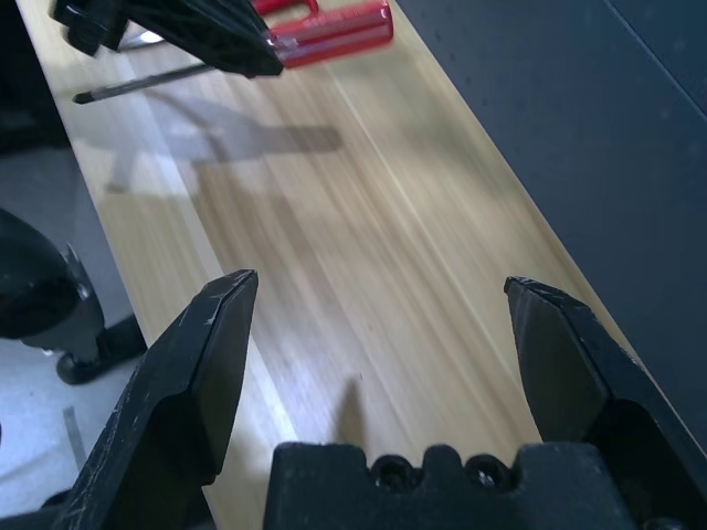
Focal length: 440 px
Query: Is the separation between the spot at pixel <381, 407> and the camera under 34 centimetres? (yes/no)
Result: Yes
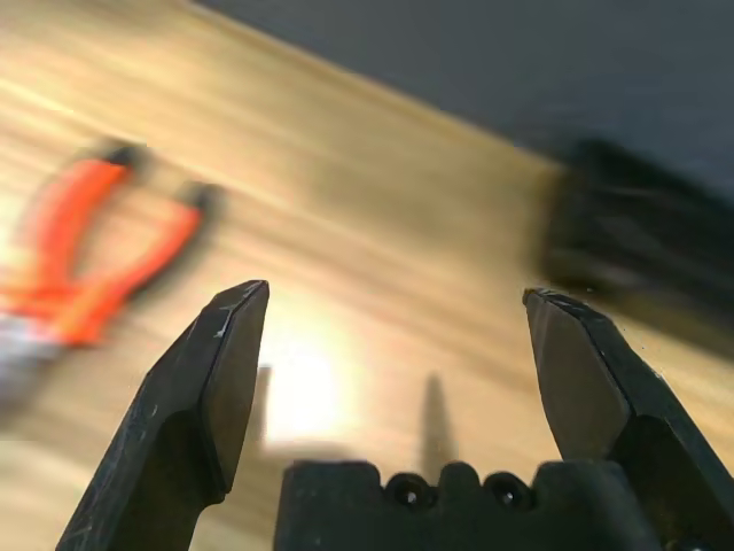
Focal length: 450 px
Query: Is the separation between the spot at pixel <676, 33> and the camera under 40 centimetres? (yes/no)
Result: Yes
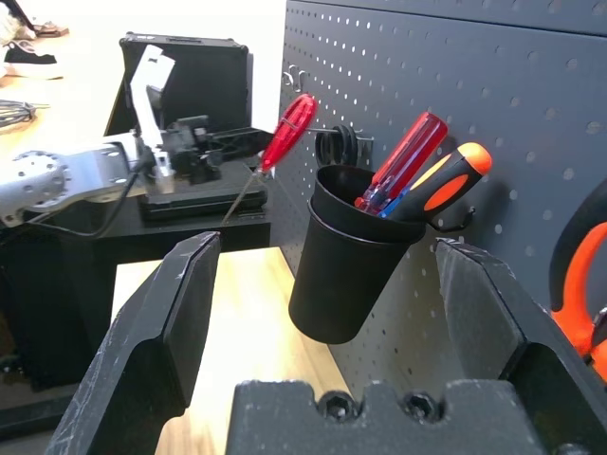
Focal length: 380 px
Query: Is the separation between the spot at pixel <204, 76> and the camera under 100 centimetres? (yes/no)
Result: No
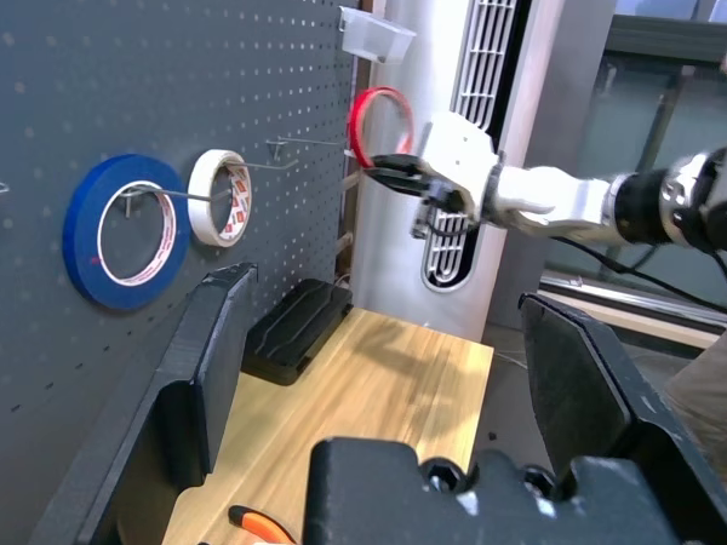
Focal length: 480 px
Query: Is the separation between the spot at pixel <85, 13> and the camera under 40 centimetres? (yes/no)
Result: Yes
